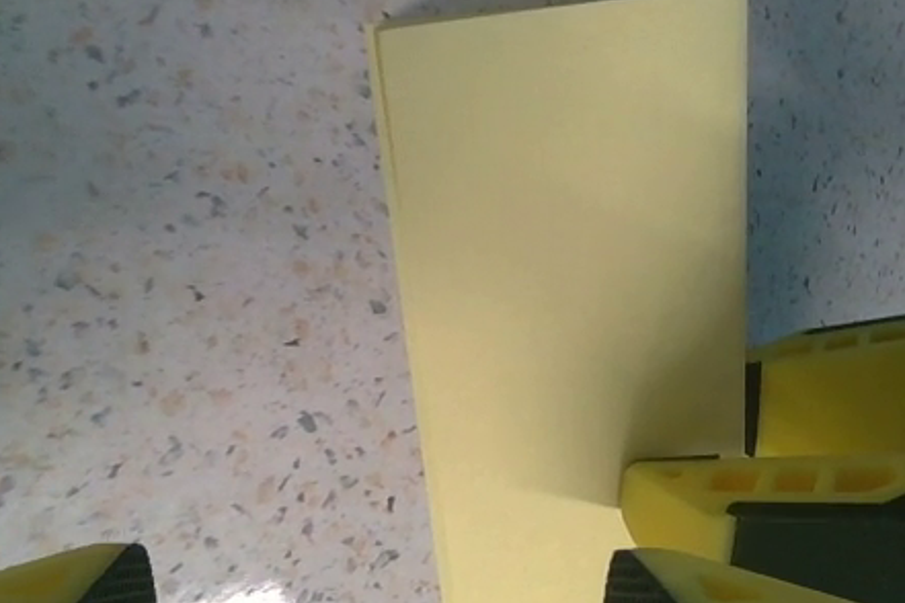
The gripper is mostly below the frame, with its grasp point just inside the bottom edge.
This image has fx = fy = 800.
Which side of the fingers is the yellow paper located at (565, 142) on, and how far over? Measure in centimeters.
Looks like 3.9 centimeters right.
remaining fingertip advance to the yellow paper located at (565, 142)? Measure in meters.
It's 0.098 meters.
